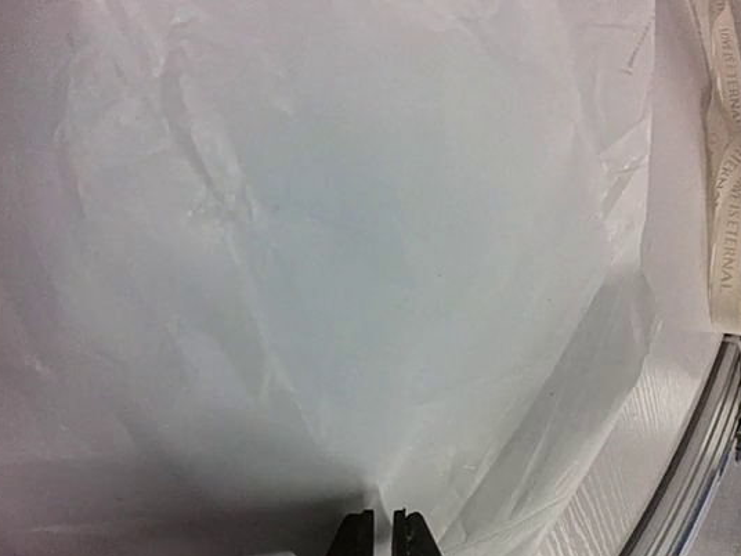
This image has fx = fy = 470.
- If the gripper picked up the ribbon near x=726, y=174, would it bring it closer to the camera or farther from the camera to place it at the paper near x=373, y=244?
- closer
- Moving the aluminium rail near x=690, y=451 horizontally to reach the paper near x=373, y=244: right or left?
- left
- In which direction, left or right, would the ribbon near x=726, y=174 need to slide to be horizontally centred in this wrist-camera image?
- left
